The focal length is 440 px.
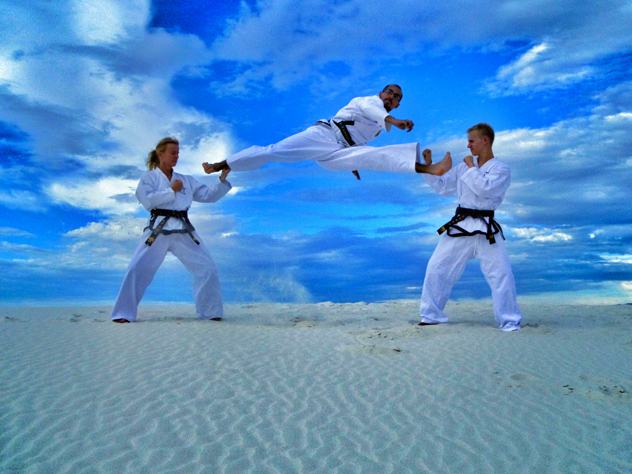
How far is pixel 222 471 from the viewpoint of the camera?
219 centimetres

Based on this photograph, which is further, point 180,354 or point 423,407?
point 180,354

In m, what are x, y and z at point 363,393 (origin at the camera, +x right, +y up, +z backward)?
(0.35, -1.16, -3.26)

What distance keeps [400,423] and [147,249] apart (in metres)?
4.13

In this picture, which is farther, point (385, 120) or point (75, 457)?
point (385, 120)

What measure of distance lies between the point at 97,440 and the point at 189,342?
6.70 ft

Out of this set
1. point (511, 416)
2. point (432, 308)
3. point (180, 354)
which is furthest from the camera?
point (432, 308)

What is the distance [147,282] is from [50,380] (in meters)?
2.46

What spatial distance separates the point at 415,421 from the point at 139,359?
2.48m

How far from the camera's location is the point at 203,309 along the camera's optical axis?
239 inches

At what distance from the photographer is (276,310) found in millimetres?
8039

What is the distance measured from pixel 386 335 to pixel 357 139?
7.67ft

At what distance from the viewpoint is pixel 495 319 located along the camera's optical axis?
614cm

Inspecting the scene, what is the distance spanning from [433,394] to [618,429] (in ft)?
3.82

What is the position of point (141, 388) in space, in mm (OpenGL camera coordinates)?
(-1276, -1110, -3221)

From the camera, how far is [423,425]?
2.77 metres

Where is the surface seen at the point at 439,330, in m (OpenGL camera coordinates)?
(1.51, -1.15, -5.39)

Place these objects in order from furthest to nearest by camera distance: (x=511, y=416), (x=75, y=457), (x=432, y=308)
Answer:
1. (x=432, y=308)
2. (x=511, y=416)
3. (x=75, y=457)

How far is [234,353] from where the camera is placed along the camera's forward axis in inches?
165

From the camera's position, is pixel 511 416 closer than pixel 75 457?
No

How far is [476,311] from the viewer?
775 centimetres

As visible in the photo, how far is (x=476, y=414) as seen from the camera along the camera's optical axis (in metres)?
2.96

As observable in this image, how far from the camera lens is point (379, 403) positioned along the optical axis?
10.2ft
